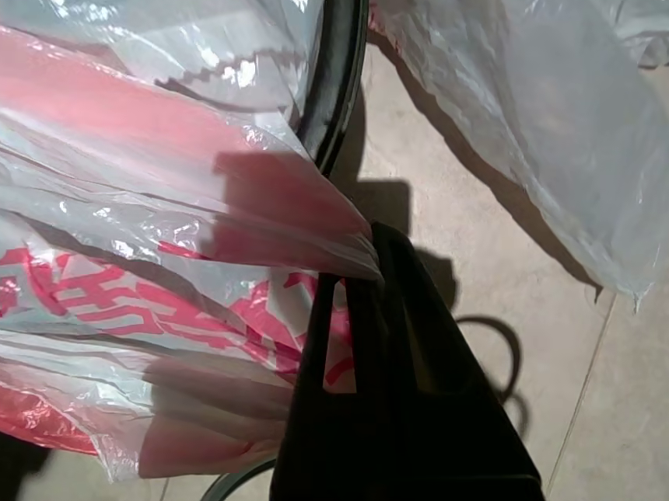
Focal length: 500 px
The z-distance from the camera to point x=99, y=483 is 43.2 cm.
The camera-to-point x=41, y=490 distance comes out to 43.0 cm.
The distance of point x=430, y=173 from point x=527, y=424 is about 21.9 cm.
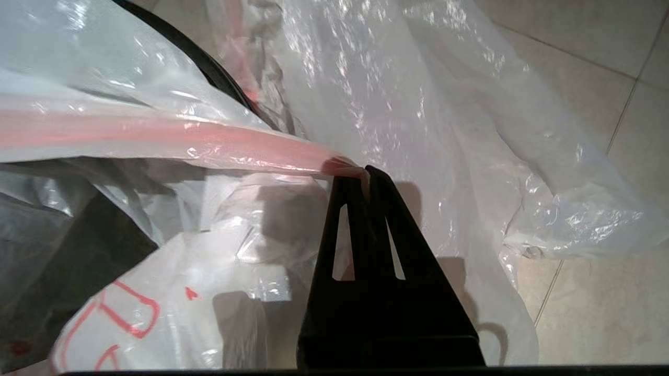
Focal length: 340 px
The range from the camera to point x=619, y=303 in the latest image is 36.0 cm.
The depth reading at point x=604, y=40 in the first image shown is 24.5 cm.
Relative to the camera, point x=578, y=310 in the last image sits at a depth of 36.0 cm.
